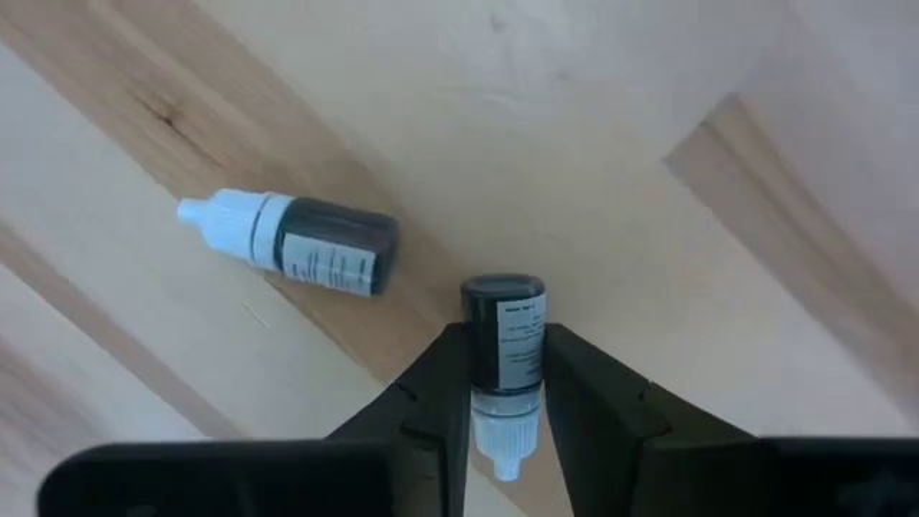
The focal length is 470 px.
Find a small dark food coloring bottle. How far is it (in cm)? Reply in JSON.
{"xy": [326, 243], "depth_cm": 10.1}
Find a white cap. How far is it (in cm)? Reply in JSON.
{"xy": [237, 217], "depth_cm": 10.1}
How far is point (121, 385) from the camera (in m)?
0.123
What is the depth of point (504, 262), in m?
0.117
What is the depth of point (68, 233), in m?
0.117
